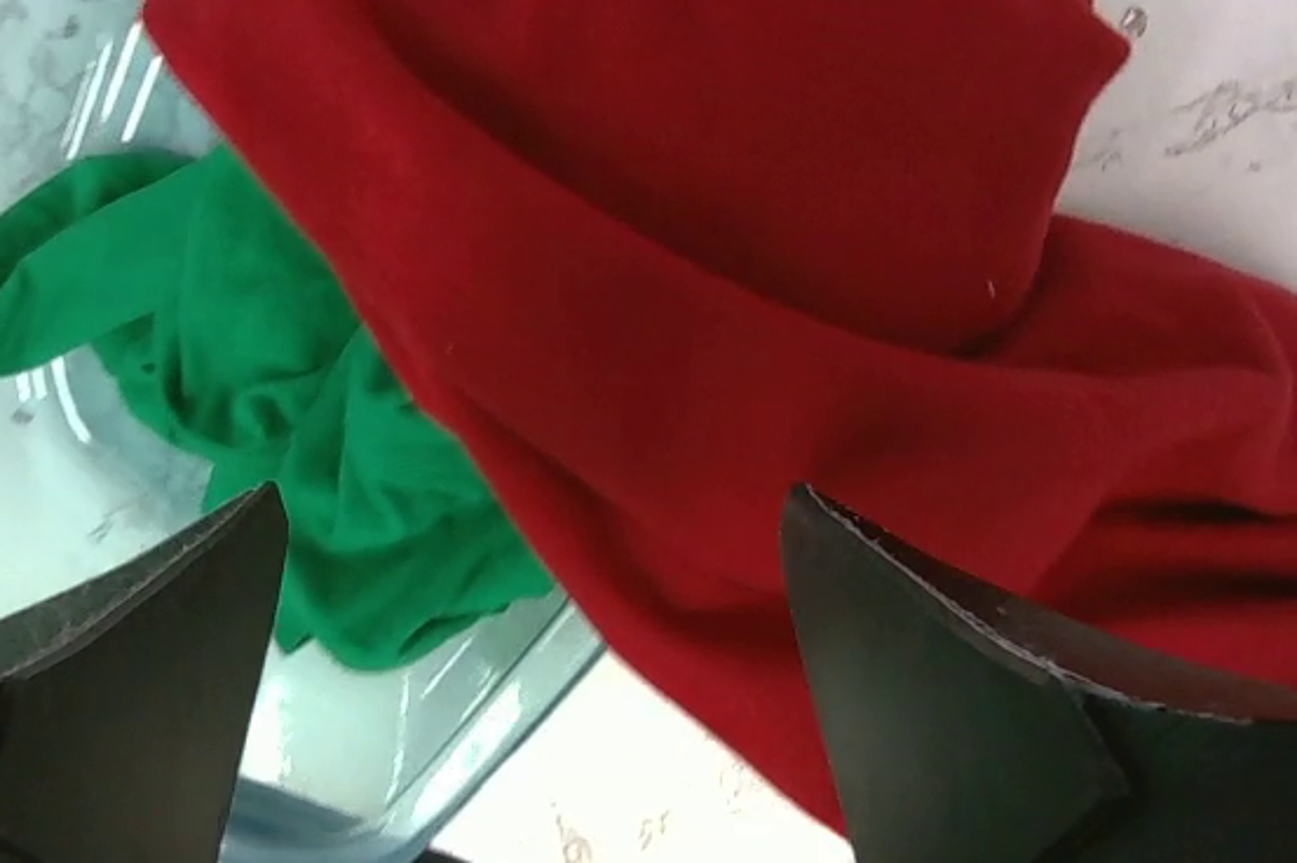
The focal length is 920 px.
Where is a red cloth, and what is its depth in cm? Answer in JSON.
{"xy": [669, 127], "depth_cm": 15.6}
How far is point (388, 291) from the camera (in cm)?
16.0
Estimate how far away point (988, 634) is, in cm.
8.7
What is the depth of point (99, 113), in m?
0.302
